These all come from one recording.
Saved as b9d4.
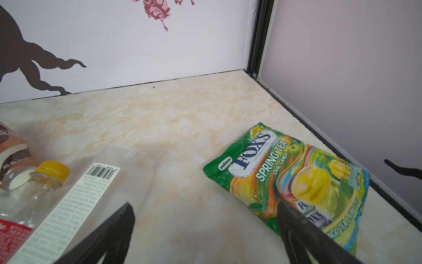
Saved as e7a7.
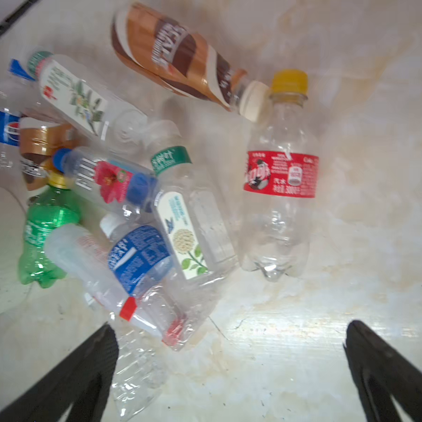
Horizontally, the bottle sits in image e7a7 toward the right.
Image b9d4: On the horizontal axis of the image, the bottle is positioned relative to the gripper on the left.
